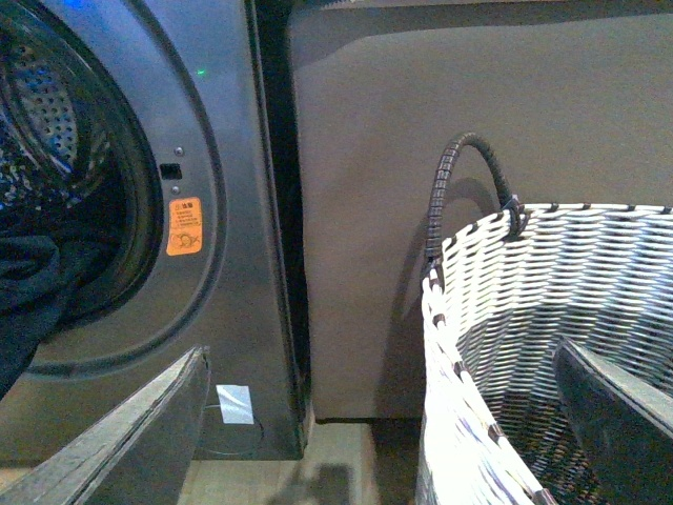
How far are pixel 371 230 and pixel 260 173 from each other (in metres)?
0.125

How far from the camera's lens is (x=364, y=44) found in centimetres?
34.6

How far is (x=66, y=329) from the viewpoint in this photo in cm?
49.9

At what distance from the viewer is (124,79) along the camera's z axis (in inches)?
13.81

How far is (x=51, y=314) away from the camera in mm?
450

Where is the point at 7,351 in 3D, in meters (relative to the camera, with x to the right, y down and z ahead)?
(-0.327, 0.094, 0.412)

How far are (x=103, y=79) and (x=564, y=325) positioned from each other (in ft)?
1.676

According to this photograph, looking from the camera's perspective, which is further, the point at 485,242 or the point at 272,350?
the point at 272,350

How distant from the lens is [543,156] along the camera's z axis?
0.382m

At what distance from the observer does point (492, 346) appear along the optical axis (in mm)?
453

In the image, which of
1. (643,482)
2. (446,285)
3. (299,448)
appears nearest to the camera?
(643,482)

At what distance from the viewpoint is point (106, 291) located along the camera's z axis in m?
0.473

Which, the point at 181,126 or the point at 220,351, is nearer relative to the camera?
the point at 181,126

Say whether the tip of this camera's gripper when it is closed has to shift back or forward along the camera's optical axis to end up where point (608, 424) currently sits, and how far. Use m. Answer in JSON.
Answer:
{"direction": "back", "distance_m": 0.019}

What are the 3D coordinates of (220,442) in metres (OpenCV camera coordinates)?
(-0.165, 0.262, 0.591)

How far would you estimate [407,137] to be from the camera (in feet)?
1.246

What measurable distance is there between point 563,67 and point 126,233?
0.439 meters

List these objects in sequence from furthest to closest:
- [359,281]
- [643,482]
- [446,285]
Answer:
[359,281] > [446,285] > [643,482]

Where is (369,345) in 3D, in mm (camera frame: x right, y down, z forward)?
(40, 107, 510)

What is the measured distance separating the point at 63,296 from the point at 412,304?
388mm

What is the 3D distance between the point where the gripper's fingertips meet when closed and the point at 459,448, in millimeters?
138

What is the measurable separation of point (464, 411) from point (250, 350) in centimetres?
34.8

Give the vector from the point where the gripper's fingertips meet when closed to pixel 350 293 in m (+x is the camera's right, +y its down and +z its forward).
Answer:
(0.008, 0.017, 0.371)

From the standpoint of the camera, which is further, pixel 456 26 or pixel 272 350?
pixel 272 350

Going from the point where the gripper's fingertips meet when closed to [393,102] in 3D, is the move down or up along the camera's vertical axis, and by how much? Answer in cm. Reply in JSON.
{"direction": "up", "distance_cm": 15.8}

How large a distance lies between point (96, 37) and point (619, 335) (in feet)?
1.886

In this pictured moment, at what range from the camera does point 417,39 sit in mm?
341
